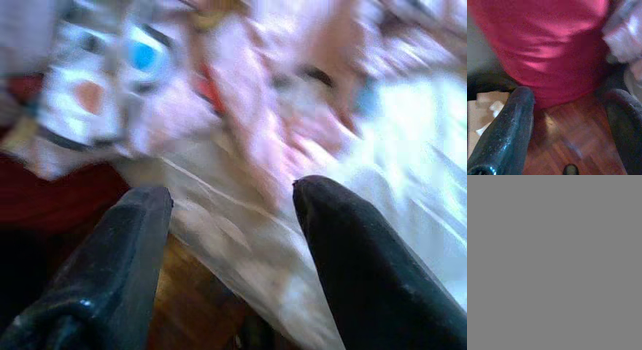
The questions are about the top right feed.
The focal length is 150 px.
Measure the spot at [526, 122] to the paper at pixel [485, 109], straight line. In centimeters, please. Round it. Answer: 52 centimeters
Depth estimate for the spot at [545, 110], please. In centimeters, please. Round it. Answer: 73 centimeters
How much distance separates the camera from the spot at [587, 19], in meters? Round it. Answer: 0.31 meters
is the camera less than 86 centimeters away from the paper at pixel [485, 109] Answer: yes
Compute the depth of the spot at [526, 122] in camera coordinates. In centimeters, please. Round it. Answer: 8 centimeters
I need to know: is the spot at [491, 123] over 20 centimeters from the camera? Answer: no
